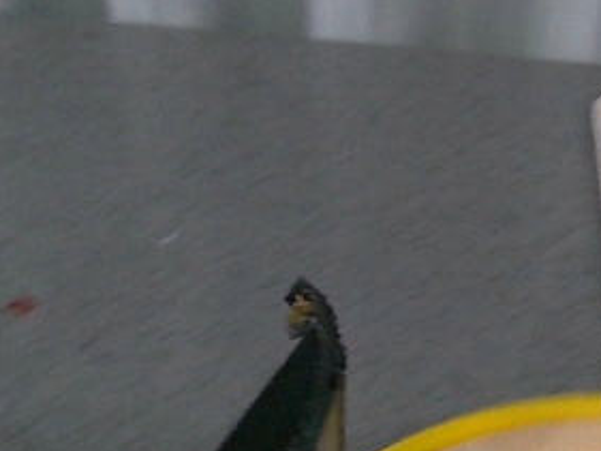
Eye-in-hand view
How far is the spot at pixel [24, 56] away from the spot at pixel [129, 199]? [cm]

~21 cm

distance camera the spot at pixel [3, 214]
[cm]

~43 cm

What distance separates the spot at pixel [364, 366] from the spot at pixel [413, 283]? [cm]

~6 cm

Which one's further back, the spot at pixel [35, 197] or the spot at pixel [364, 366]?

the spot at pixel [35, 197]

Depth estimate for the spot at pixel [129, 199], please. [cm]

~44 cm

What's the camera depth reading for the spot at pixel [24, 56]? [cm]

~59 cm

